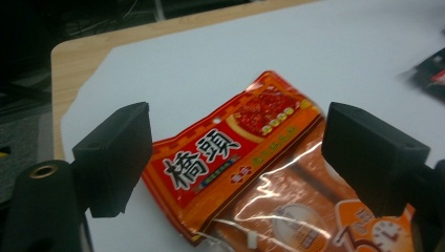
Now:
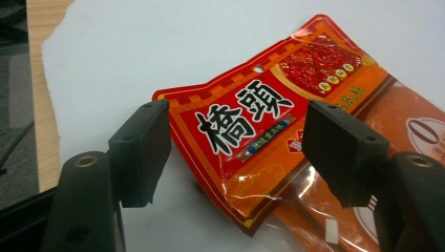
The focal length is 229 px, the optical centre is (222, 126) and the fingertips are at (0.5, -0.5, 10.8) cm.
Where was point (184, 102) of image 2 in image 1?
[155, 153]
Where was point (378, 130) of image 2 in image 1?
[302, 161]
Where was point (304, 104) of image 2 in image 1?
[248, 145]
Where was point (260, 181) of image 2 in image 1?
[206, 206]
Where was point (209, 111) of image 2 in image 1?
[175, 157]
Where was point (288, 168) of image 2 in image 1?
[226, 195]
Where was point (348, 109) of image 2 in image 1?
[281, 146]
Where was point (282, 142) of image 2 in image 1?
[227, 176]
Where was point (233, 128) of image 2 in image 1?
[192, 169]
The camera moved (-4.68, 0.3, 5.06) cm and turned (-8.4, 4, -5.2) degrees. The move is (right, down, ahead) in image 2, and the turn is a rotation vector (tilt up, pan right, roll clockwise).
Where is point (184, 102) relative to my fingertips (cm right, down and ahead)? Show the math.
Same point in image 1: (155, 153)
Lens distortion: small
Without the rotation = (155, 153) rotated by (8.4, -4, 5.2) degrees = (137, 113)
Shift in x = 137 - 184 = -47 px
Pixels from centre = 137 - 222 = -85 px
Depth = (focal length × move right - pixels from centre × move ahead) / shift = (229 × (-4.68) - (-85) × 5.06) / (-47) = (-1071.72 - (-430.1)) / (-47) = -641.62 / (-47) = 13.7 cm
Right of the camera = (x - centre x) × depth / focal length = (184 - 222) × 13.7 / 229 = -2.3 cm
Down from the camera = (y - centre y) × depth / focal length = (102 - 126) × 13.7 / 229 = -1.4 cm
Offset = (right, down, depth) - fingertips = (-2.3, -1.4, 13.7) - (0.5, -0.5, 10.8) = (-2.8, -0.9, 2.9) cm
Would the fingertips close on that exact spot? no
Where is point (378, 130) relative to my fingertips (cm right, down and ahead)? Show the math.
Same point in image 1: (302, 161)
Lens distortion: small
Without the rotation = (302, 161) rotated by (8.4, -4, 5.2) degrees = (282, 133)
Shift in x = 282 - 378 = -96 px
Pixels from centre = 282 - 222 = 60 px
Depth = (focal length × move right - pixels from centre × move ahead) / shift = (229 × (-4.68) - 60 × 5.06) / (-96) = (-1071.72 - 303.6) / (-96) = -1375.32 / (-96) = 14.3 cm
Right of the camera ≈ 9.9 cm
Down from the camera ≈ 0.3 cm
Offset = (right, down, depth) - fingertips = (9.9, 0.3, 14.3) - (0.5, -0.5, 10.8) = (9.4, 0.8, 3.5) cm
Would the fingertips close on that exact spot? no
